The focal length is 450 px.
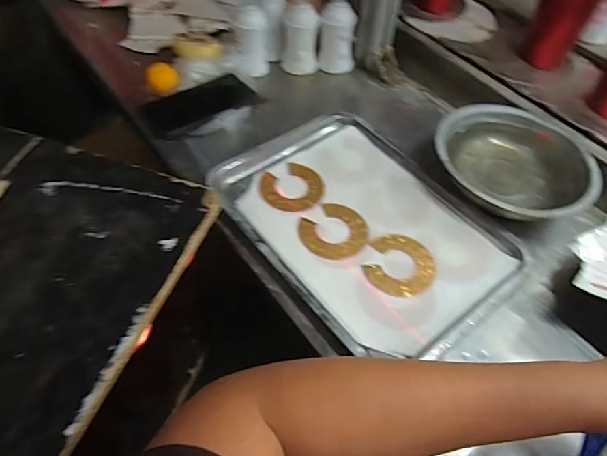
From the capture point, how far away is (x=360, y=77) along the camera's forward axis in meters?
0.778

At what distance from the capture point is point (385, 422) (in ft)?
0.867

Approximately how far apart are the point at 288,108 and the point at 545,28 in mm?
457

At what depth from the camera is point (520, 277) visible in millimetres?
521

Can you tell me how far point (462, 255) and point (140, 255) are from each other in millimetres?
356

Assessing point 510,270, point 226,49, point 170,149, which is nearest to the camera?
point 510,270

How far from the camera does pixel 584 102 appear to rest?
0.739 m

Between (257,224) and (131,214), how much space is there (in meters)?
0.148

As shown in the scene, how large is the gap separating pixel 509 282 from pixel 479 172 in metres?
0.178

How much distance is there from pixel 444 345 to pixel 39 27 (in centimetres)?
117.4

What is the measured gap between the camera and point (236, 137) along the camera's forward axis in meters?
0.653

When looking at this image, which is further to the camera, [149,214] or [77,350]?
[149,214]

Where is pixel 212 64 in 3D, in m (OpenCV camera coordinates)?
(-0.141, -0.253, 0.705)

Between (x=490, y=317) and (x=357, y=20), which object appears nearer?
(x=490, y=317)

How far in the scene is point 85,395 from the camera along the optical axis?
1.144ft

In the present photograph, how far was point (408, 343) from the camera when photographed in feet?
1.520

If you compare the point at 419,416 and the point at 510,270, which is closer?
the point at 419,416

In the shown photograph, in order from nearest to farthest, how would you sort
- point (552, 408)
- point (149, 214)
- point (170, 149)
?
point (552, 408) → point (149, 214) → point (170, 149)

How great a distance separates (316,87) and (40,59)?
76.9cm

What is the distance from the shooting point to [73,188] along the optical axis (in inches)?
18.71

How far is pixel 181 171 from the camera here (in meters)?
0.592

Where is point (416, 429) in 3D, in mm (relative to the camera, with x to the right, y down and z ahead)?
(65, 116, 263)

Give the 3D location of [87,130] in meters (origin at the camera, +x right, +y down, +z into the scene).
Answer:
(-0.602, -0.273, 1.269)
